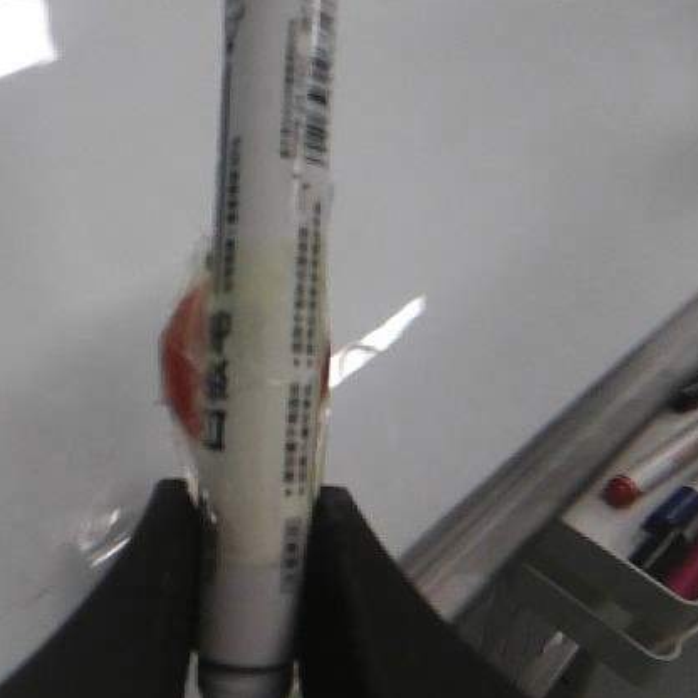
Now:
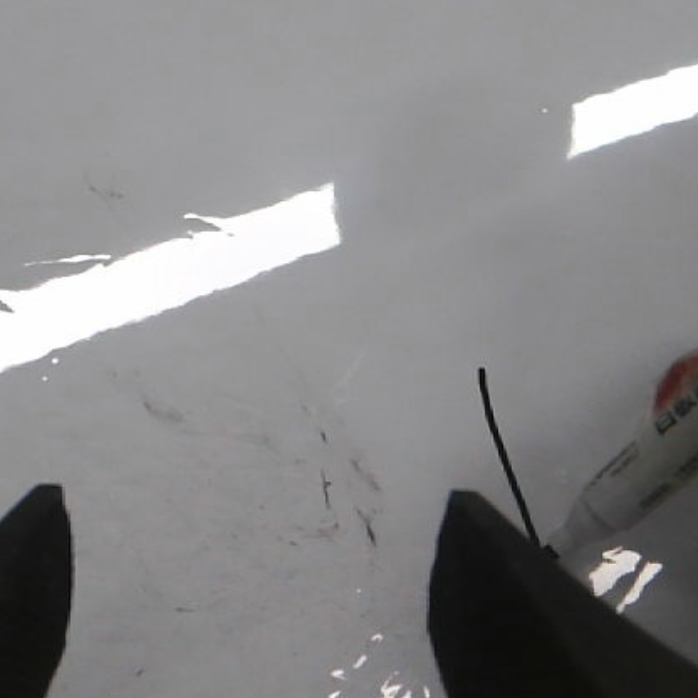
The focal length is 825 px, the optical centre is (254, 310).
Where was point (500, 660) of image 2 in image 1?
on the gripper
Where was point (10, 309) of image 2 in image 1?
out of view
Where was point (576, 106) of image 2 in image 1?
out of view
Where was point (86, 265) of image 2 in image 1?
out of view
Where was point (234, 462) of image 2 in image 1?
out of view
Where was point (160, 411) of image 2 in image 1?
out of view
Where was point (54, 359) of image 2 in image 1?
out of view
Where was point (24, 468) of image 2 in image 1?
out of view
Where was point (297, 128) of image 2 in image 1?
out of view
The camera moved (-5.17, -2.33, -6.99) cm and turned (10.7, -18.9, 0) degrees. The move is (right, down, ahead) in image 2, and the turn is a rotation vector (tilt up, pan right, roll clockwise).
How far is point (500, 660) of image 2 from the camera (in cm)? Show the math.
In image 1: it moves with the camera, so can't triangulate
Depth by eye ≈ 9.0 cm
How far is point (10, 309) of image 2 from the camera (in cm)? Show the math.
In image 1: out of view, so can't triangulate
Depth by eye ≈ 23.3 cm
